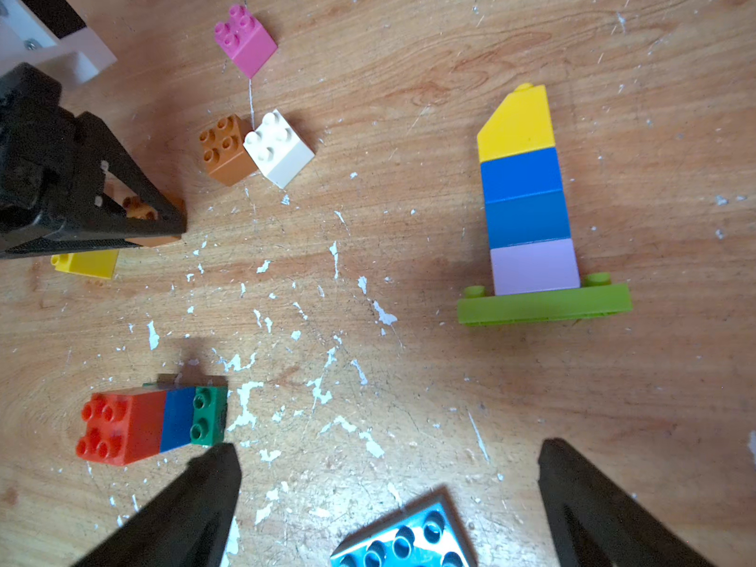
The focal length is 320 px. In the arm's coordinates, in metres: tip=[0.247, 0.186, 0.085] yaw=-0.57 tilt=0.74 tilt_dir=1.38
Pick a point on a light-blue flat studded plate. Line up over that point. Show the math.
Light-blue flat studded plate: pixel (406, 540)
Spot straight below the gripper: (435, 413)
Error right in the image ≈ -0.011 m
Error up in the image ≈ -0.049 m
Image right, in the arm's axes = (cos(yaw), sin(yaw)) = (cos(-0.57), sin(-0.57)) = (0.842, -0.540)
Image up, in the arm's axes = (-sin(yaw), cos(yaw)) = (0.540, 0.842)
Move = error right × image right + error up × image up = -0.011 × (0.842, -0.540) + (-0.049) × (0.540, 0.842) = (-0.036, -0.035) m
Goal = tip + move = (0.247, 0.186) + (-0.036, -0.035) = (0.211, 0.151) m
Distance to move = √((-0.036)² + (-0.035)²) = 0.050 m
Lined up before the move (within 0.02 m)? 0.050 ≥ 0.02, so no
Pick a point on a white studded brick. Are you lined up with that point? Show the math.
White studded brick: pixel (278, 147)
Spot straight below the gripper: (435, 413)
Error right in the image ≈ -0.092 m
Error up in the image ≈ 0.144 m
Image right, in the arm's axes = (cos(yaw), sin(yaw)) = (cos(-0.57), sin(-0.57)) = (0.842, -0.540)
Image up, in the arm's axes = (-sin(yaw), cos(yaw)) = (0.540, 0.842)
Move = error right × image right + error up × image up = -0.092 × (0.842, -0.540) + 0.144 × (0.540, 0.842) = (0.000, 0.171) m
Goal = tip + move = (0.247, 0.186) + (0.000, 0.171) = (0.247, 0.357) m
Distance to move = √(0.000² + 0.171²) = 0.171 m
Lined up (within 0.02 m)? 0.171 ≥ 0.02, so no
